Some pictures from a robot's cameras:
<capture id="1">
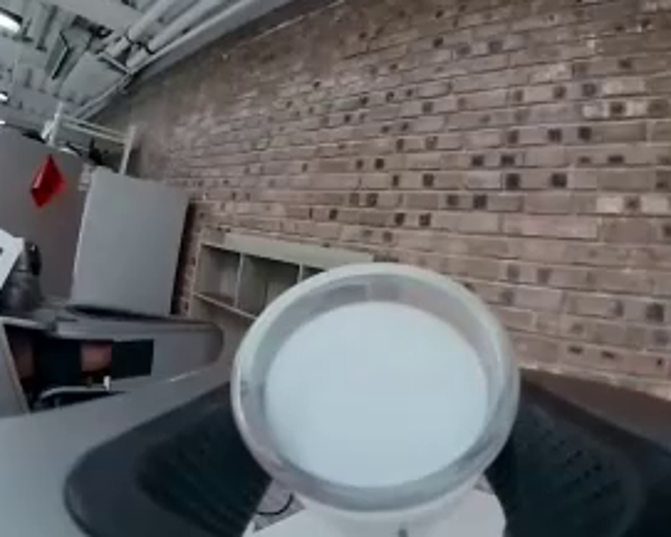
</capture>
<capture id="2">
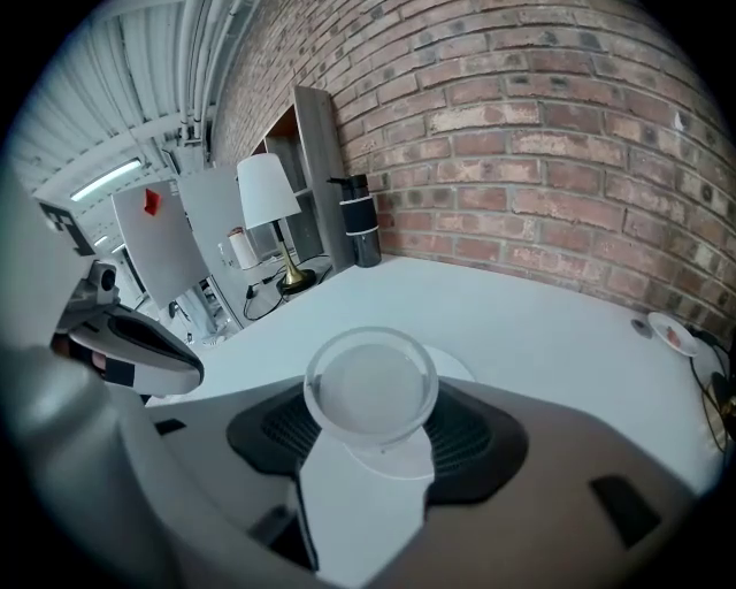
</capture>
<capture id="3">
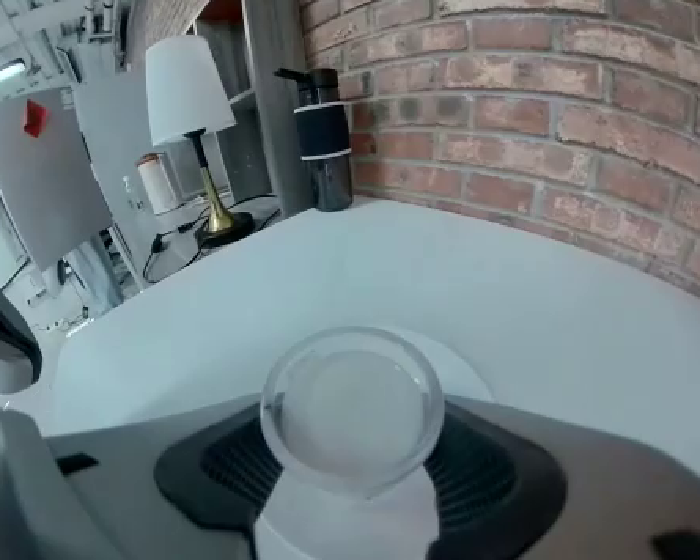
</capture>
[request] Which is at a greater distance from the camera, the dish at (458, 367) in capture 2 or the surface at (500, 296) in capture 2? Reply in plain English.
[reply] My answer is the surface at (500, 296) in capture 2.
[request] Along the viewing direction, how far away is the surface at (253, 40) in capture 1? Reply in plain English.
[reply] 68.0 inches or so.
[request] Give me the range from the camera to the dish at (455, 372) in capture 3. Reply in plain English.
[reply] That's 5.6 inches.
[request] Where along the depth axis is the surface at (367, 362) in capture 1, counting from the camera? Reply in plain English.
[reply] It's roughly 3.2 inches from the lens.
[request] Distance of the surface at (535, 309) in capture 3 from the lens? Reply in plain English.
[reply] 7.6 inches.
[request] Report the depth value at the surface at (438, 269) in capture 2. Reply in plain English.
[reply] The surface at (438, 269) in capture 2 sits about 16.4 inches away.
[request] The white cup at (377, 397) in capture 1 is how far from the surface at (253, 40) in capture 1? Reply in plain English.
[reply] Somewhere around 82.4 inches.
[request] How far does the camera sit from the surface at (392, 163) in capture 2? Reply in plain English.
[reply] Estimated at 15.5 inches.
